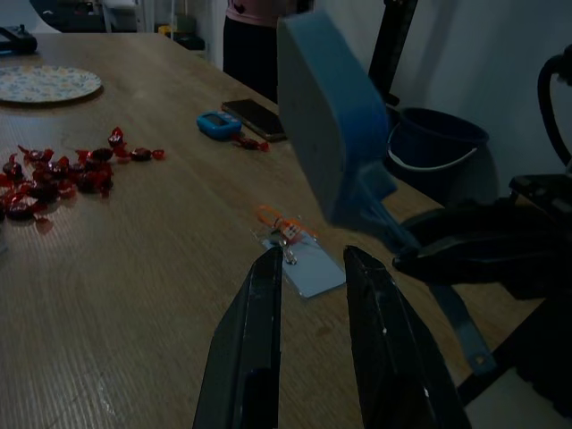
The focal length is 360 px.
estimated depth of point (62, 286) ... 29.7 cm
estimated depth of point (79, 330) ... 26.8 cm
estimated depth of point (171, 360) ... 25.9 cm
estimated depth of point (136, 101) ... 62.0 cm
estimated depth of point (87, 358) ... 25.1 cm
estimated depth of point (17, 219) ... 35.3 cm
